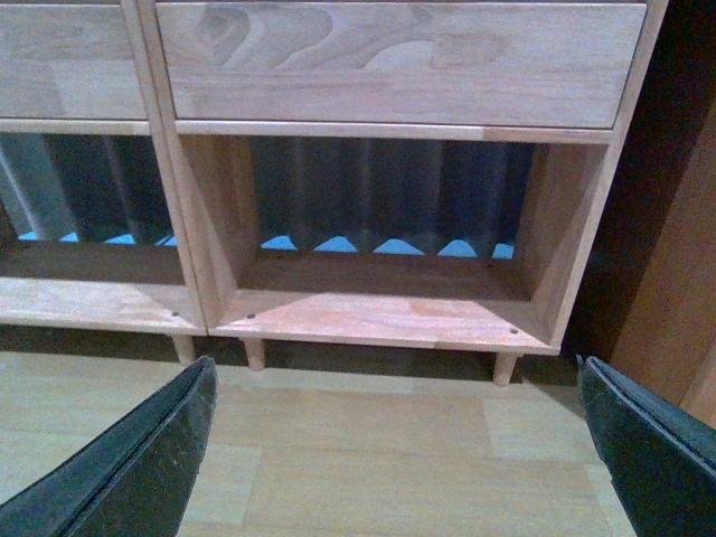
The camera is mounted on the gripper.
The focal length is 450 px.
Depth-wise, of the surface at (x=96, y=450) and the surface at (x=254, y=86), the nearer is the surface at (x=96, y=450).
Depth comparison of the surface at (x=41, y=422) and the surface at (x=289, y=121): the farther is the surface at (x=41, y=422).
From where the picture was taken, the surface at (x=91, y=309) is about 80.1cm away.
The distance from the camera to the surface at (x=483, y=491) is 64.5cm.
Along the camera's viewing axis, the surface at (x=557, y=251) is 69.7cm out.
